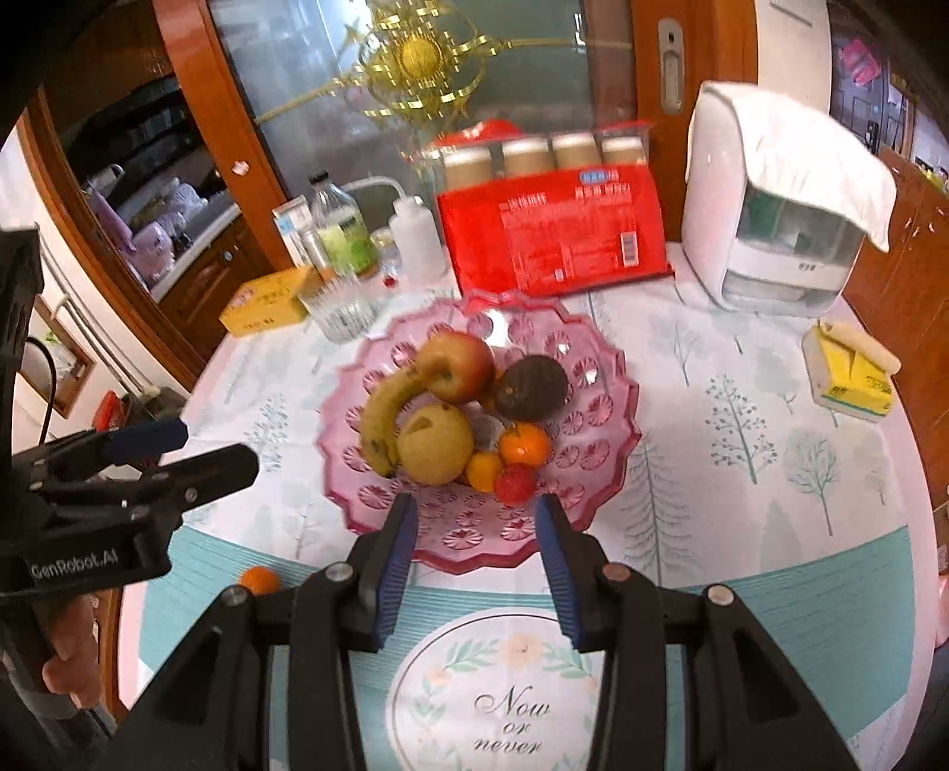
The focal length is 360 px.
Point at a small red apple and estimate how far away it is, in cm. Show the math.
Position in the image: (452, 362)
Edge pixels: (429, 338), (483, 393)
Apparent span = √((483 - 429)² + (393 - 338)²) = 77 px
Actual span ≈ 6.5 cm
Distance = focal length × actual span / apparent span = 360 × 6.5 / 77 = 30.4 cm
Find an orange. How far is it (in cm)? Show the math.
Position in the image: (525, 443)
Edge pixels: (498, 442), (551, 446)
Apparent span = √((551 - 498)² + (446 - 442)²) = 53 px
Actual span ≈ 4.5 cm
Distance = focal length × actual span / apparent span = 360 × 4.5 / 53 = 30.6 cm
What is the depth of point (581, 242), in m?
0.383
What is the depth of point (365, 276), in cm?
54.5
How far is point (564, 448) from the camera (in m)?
0.310
